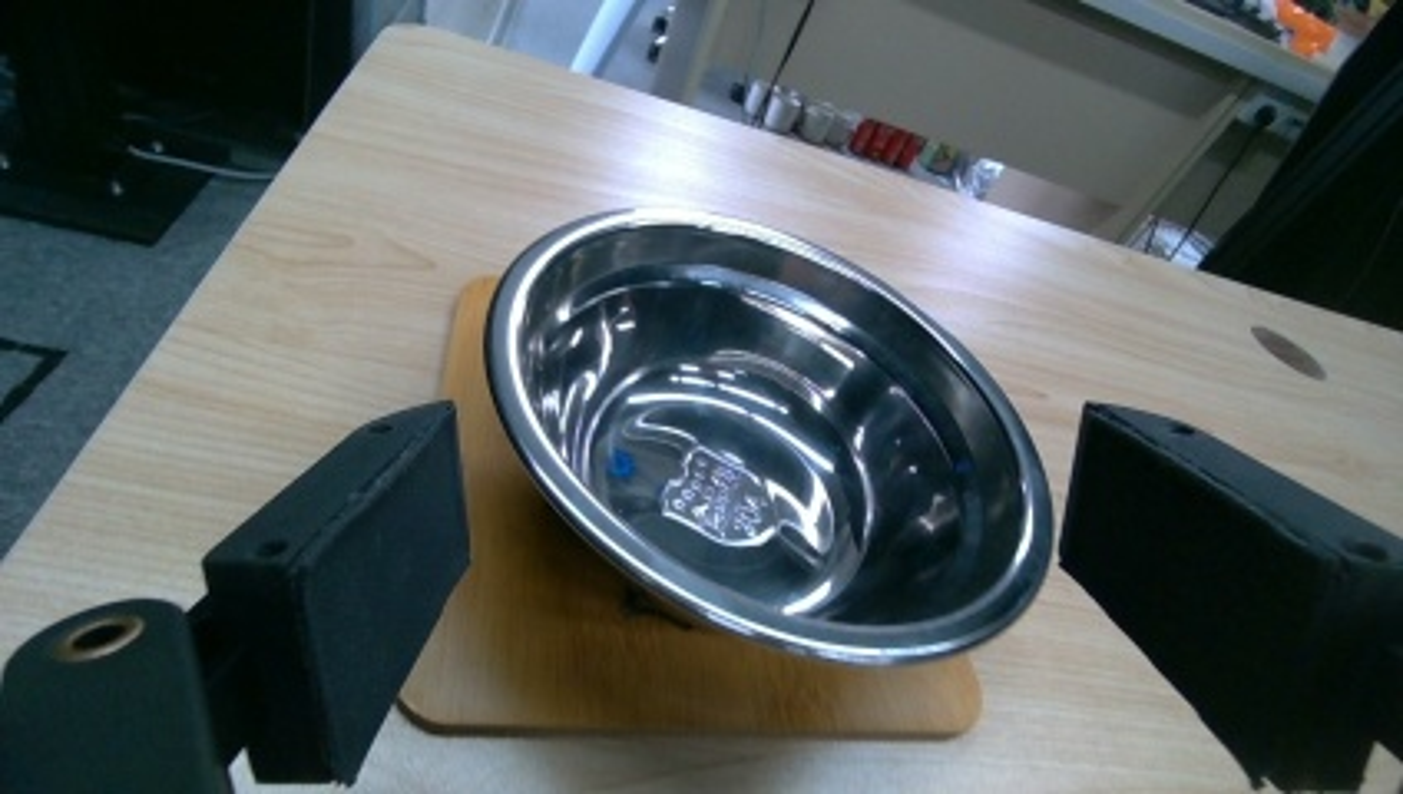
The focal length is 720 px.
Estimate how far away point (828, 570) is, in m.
0.19
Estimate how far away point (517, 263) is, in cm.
16.3
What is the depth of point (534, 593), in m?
0.16
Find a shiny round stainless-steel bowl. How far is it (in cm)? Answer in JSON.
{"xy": [772, 438], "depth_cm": 21.1}
